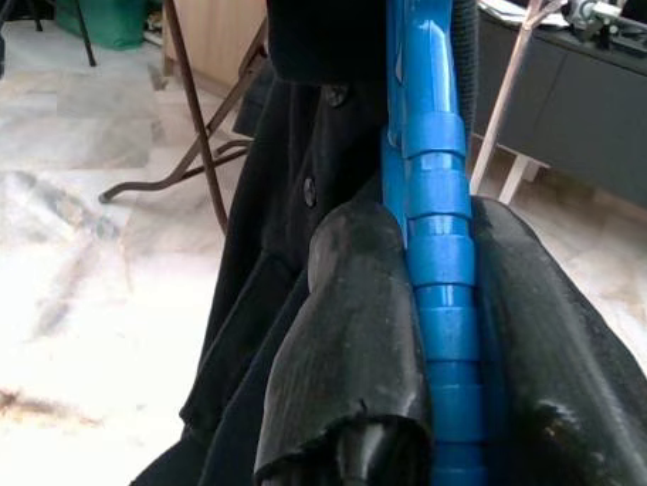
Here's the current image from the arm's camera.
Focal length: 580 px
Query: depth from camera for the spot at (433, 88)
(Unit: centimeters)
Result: 8.2 centimeters
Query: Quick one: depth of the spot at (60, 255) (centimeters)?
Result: 124.6 centimeters
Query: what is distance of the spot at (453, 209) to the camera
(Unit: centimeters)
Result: 7.3 centimeters
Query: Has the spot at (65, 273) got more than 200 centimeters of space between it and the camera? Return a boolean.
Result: false
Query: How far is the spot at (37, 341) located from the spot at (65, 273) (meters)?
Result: 0.189 meters
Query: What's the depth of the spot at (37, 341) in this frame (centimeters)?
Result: 105.9 centimeters
